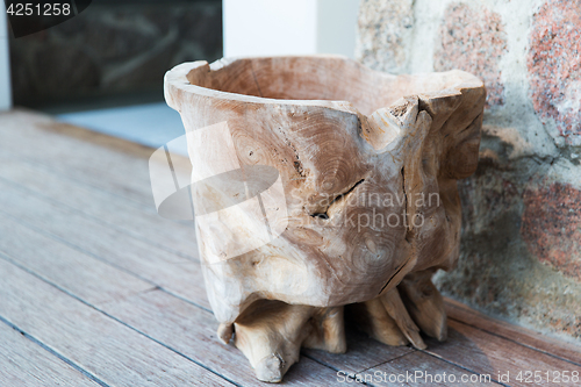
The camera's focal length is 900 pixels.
The direct distance between the teak root planter at (325, 198) and the spot at (545, 169) works out to 33.8 centimetres.
Out of the spot at (401, 43) and the spot at (300, 113), the one further from the camera is the spot at (401, 43).
The camera sees the teak root planter at a depth of 103.9 centimetres.
The distance of the spot at (300, 113) from the spot at (549, 184) is about 38.8 centimetres.
The z-distance from the camera to the spot at (545, 169) is 119.5 centimetres.
In camera coordinates, the spot at (549, 184) has a depth of 119.3 centimetres.
